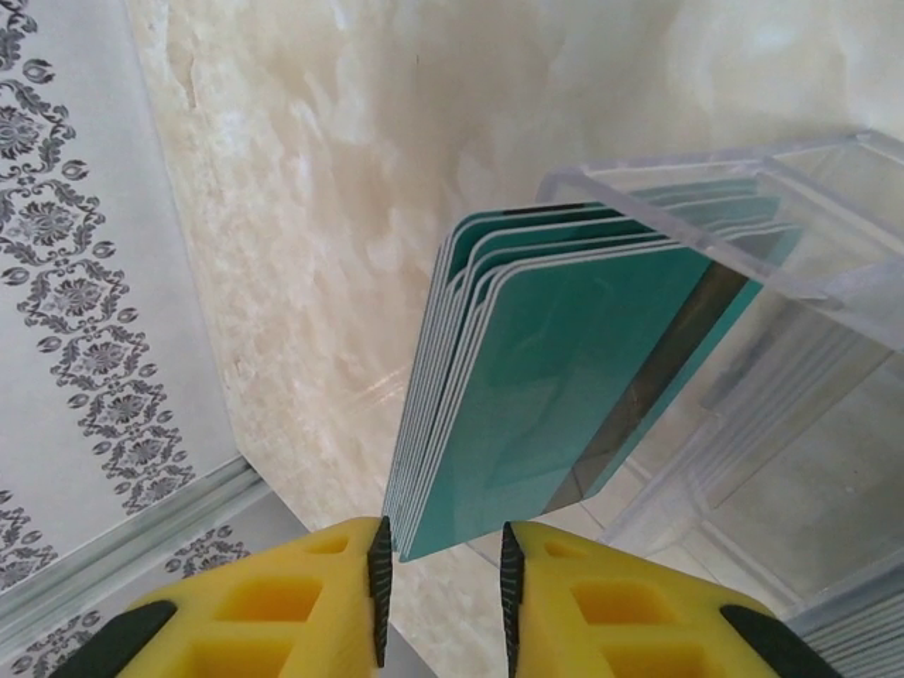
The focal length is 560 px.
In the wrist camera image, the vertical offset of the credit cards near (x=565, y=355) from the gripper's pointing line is 1.3 in up.
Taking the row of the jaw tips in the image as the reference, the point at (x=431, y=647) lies below it.
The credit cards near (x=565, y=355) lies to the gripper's right.
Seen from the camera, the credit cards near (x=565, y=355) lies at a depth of 3.3 in.
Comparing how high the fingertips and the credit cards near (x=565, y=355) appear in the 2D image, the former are lower.
